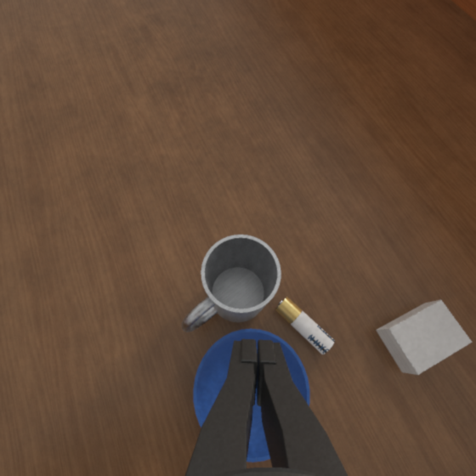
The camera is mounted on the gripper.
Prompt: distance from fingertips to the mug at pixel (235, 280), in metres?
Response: Close to 0.191 metres.

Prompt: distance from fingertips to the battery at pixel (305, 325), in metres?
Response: Close to 0.173 metres.

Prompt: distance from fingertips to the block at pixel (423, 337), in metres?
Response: Close to 0.244 metres.

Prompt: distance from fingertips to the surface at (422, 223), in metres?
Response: Close to 0.347 metres.

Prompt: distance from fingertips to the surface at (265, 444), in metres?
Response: Close to 0.177 metres.

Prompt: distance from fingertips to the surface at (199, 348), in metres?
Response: Close to 0.183 metres.

